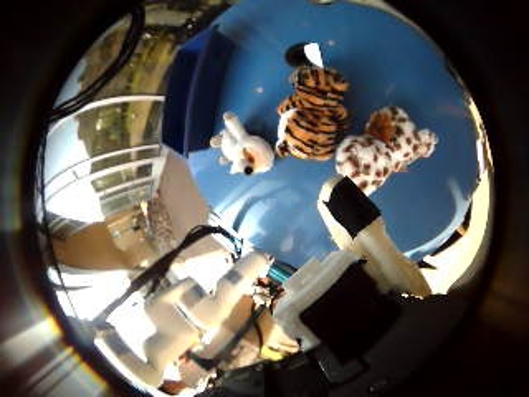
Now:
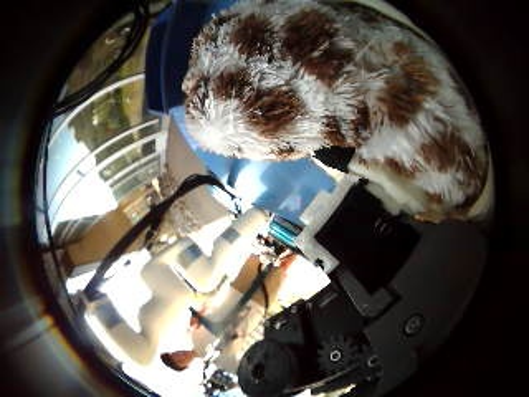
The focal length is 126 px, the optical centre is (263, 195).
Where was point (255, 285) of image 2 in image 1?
[247, 325]
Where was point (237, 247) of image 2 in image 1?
[240, 288]
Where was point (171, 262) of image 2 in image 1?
[175, 301]
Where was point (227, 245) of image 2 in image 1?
[230, 286]
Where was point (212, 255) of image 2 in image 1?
[215, 295]
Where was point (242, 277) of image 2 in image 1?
[232, 316]
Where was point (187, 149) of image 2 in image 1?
[183, 180]
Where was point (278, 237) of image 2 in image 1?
[275, 278]
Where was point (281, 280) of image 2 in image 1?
[274, 320]
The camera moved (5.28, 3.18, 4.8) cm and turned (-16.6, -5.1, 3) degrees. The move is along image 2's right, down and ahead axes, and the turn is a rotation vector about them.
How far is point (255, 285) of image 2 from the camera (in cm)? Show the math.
Match in image 1: (247, 325)
Lens distortion: too large to triangulate
Estimated depth ≈ 71.5 cm
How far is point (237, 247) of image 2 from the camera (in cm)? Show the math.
Match in image 1: (240, 288)
Lens distortion: too large to triangulate
Estimated depth ≈ 36.5 cm
